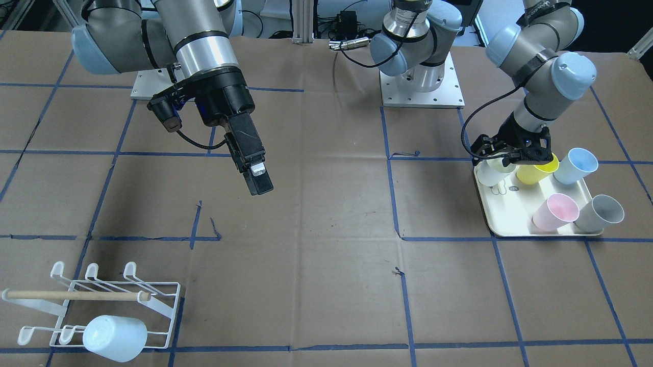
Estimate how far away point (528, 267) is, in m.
0.848
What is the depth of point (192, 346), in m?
0.725
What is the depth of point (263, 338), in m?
0.741
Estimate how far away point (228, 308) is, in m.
0.767
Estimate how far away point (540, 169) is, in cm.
90.4
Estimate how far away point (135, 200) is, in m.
0.884
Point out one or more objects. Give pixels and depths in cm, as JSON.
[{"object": "grey plastic cup", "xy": [602, 210], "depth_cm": 88.1}, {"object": "aluminium frame post", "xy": [302, 10], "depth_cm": 109.0}]
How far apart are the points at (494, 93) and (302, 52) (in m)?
0.633
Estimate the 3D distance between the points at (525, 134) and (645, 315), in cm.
50.2
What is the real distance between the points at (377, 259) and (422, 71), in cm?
58.5
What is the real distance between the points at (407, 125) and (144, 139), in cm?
74.7
